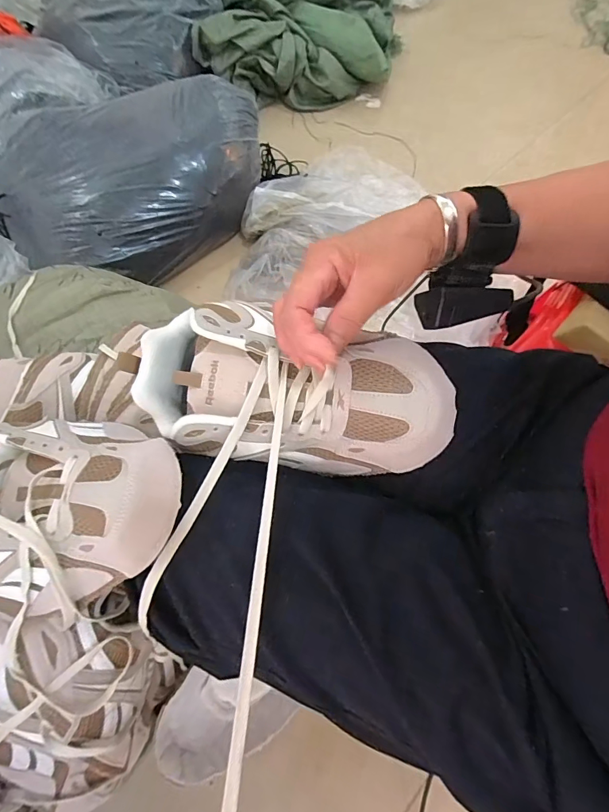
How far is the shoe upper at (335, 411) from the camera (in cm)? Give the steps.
Edges: (137, 366), (455, 418)
Real size: about 25.2 cm
Apparent size = sqrt((455 - 137)^2 + (418 - 366)^2) = 322 px
Focal length: about 410 px
Depth = focal length * real size / apparent size = 410 * 25.2 / 322 = 32.1 cm
